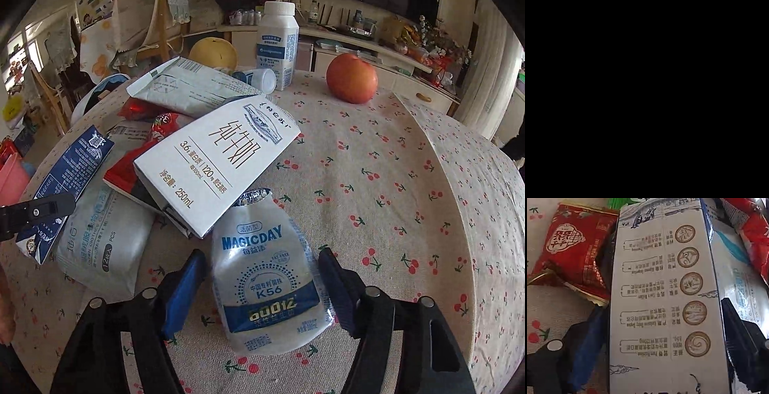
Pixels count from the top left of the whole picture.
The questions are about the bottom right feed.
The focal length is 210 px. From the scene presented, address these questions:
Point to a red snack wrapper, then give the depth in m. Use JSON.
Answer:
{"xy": [574, 249], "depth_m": 0.117}

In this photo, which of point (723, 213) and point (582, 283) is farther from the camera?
point (723, 213)

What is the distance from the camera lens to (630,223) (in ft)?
0.413

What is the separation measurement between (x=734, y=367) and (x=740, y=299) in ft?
0.228

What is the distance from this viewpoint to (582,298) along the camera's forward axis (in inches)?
5.13

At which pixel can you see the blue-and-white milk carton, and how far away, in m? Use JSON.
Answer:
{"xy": [667, 300], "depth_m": 0.100}

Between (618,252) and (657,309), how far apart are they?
1.70 inches

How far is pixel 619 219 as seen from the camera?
131 millimetres

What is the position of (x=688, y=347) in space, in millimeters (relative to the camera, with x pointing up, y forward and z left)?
(-23, 89, -17)

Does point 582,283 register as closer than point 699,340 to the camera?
No

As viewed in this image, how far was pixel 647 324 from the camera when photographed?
9.9cm

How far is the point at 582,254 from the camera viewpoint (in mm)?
116

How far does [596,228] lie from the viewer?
0.415 ft

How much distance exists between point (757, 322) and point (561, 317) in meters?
0.135

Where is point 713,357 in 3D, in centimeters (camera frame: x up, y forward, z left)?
(-2.7, 8.4, -2.7)

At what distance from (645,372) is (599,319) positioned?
33 millimetres

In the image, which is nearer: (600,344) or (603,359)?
(600,344)

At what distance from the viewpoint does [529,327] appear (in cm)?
11.2

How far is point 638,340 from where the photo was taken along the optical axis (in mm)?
98
